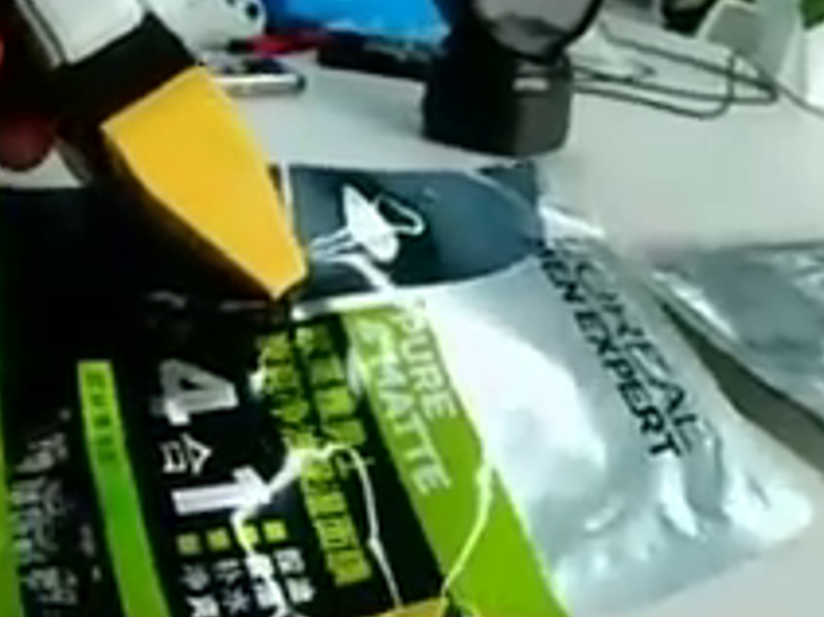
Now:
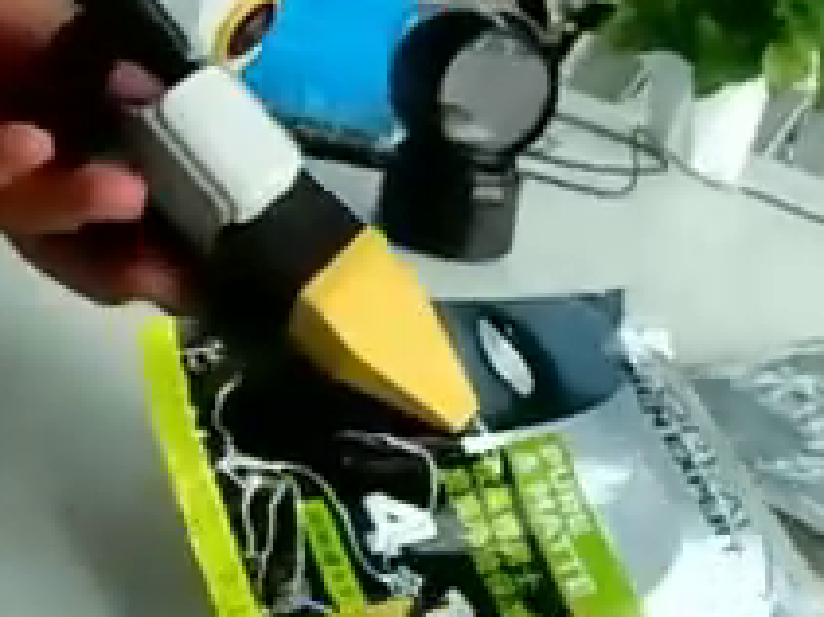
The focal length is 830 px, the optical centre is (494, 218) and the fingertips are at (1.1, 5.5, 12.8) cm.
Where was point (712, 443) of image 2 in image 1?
[647, 324]
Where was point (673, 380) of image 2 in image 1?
[601, 258]
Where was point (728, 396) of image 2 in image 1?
[757, 279]
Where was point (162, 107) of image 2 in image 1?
out of view
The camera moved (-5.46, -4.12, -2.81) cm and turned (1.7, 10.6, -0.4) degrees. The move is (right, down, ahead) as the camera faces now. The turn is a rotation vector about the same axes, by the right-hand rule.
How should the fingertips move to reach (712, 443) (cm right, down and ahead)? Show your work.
Same point in image 1: (647, 324)
Lens distortion: small
Corrected for the turn = (647, 324) rotated by (-1.7, -10.6, 0.4) degrees = (491, 348)
Disparity in x = 491 - 712 = -221 px
Pixels from centre = 491 - 494 = -3 px
Depth = (focal length · move right - pixels from centre · move ahead) / disparity = (830 · (-5.46) - (-3) · (-2.81)) / (-221) = (-4531.8 - 8.43) / (-221) = -4540.23 / (-221) = 20.5 cm
Right of the camera ≈ 5.7 cm
Down from the camera ≈ 5.9 cm
From the fingertips = (right, down, depth) - fingertips = (5.7, 5.9, 20.5) - (1.1, 5.5, 12.8) = (4.6, 0.4, 7.7) cm
Between the fingers? no
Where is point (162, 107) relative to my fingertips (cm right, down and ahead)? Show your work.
Same point in image 1: out of view, so can't triangulate
Depth by eye ≈ 16.4 cm
Right of the camera ≈ -7.0 cm
Down from the camera ≈ -2.3 cm
From the fingertips = (right, down, depth) - fingertips = (-7.0, -2.3, 16.4) - (1.1, 5.5, 12.8) = (-8.1, -7.8, 3.6) cm
Between the fingers? no
